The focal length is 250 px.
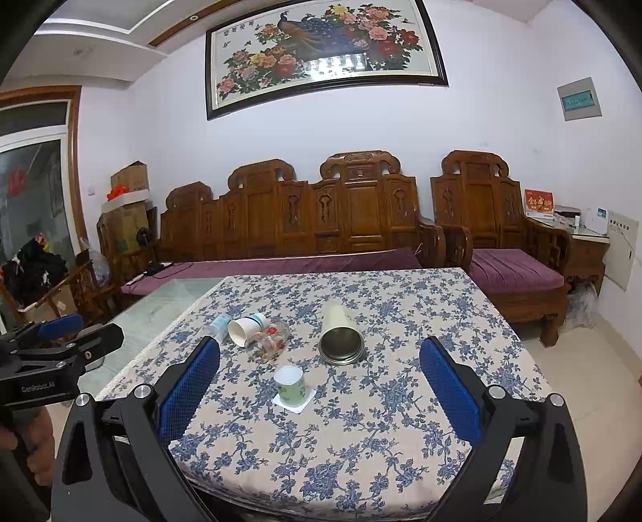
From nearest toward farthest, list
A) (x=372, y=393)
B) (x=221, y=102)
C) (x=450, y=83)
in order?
(x=372, y=393) < (x=450, y=83) < (x=221, y=102)

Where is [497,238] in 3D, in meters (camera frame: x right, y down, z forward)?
(1.181, -0.216, 1.323)

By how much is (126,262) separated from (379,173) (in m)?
2.032

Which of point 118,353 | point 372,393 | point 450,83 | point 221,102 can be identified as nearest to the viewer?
point 372,393

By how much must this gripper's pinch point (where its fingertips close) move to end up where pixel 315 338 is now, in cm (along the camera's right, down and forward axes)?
(-1.1, 12.6, 44.7)

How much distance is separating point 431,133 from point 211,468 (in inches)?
72.71

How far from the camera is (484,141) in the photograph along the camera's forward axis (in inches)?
48.80

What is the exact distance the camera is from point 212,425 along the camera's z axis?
0.344 meters

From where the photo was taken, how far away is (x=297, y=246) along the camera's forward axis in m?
1.649

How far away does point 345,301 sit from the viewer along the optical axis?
737 millimetres

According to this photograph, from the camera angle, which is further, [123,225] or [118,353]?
[123,225]

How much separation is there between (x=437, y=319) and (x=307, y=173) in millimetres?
1343

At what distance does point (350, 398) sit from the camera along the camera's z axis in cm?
39.2

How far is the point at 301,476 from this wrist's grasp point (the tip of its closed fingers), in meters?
0.279

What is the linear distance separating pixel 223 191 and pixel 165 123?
3.282ft

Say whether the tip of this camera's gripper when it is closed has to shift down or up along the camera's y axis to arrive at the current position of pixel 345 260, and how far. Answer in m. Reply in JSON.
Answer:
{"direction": "up", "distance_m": 0.094}

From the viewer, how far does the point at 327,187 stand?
5.115 ft

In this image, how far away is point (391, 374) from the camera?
43.2 cm

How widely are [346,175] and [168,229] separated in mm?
1599

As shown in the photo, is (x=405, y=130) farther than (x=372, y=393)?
Yes

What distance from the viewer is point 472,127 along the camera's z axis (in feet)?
4.038

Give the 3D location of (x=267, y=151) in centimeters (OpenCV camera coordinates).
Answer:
(-37.0, -85.1, 159.6)

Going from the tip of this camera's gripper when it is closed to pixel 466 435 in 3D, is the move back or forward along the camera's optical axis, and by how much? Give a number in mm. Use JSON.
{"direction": "back", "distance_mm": 69}

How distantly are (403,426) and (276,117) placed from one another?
1.833 m

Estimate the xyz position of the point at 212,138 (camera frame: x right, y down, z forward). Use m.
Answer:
(-0.858, -1.056, 1.634)

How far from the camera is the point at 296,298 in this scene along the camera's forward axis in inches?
31.14

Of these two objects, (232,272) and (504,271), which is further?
(232,272)
